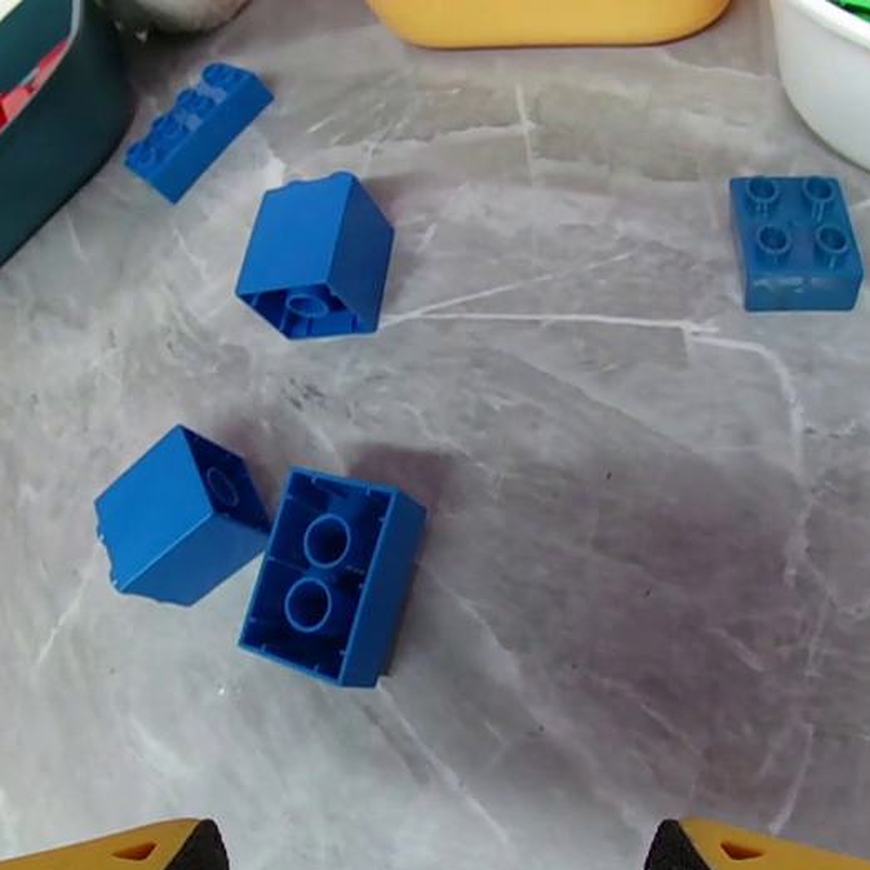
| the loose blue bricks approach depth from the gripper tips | 3.5 in |
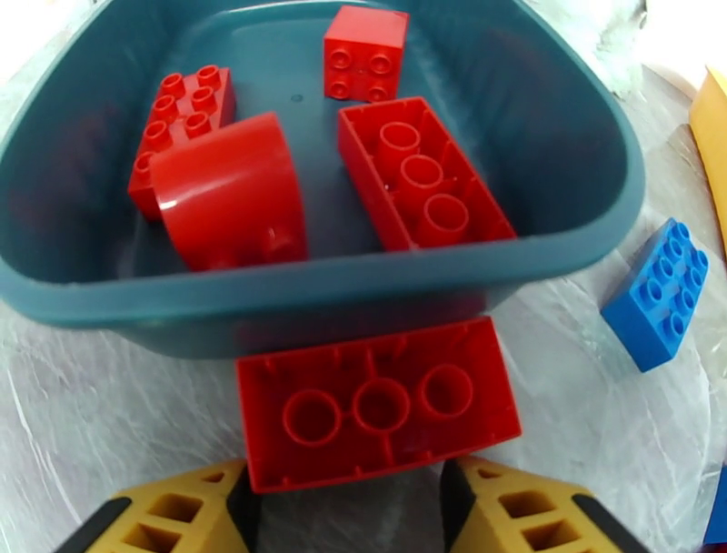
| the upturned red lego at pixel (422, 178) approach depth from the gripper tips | 2.3 in |
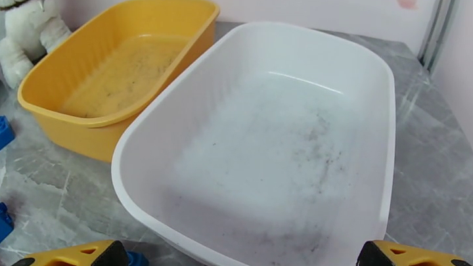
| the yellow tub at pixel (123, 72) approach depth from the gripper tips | 9.9 in |
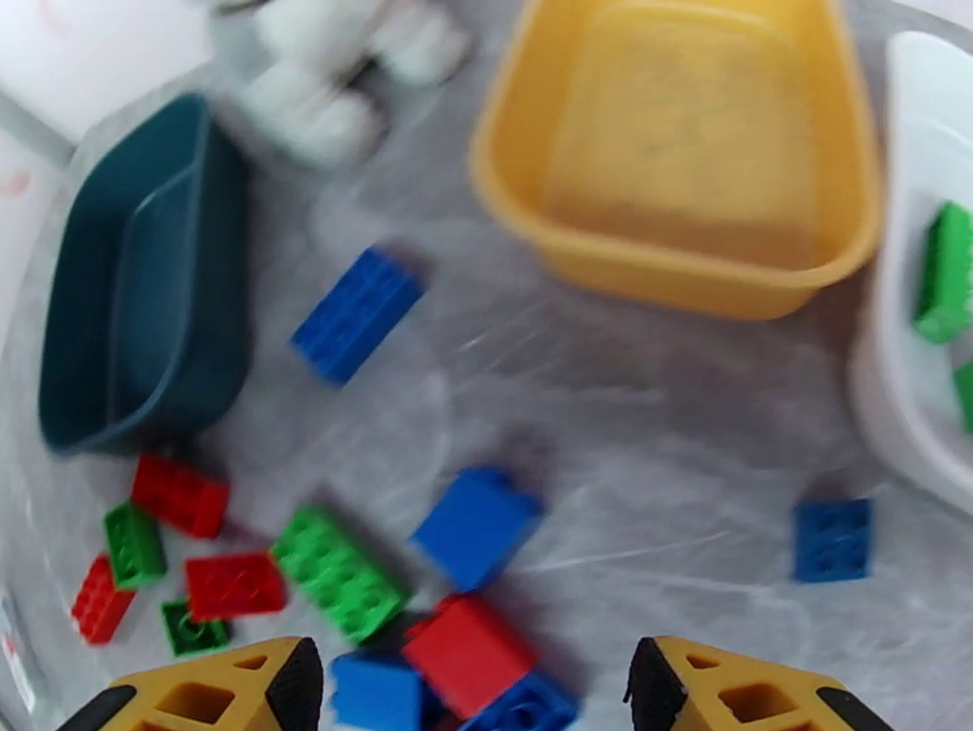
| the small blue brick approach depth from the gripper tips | 2.6 in |
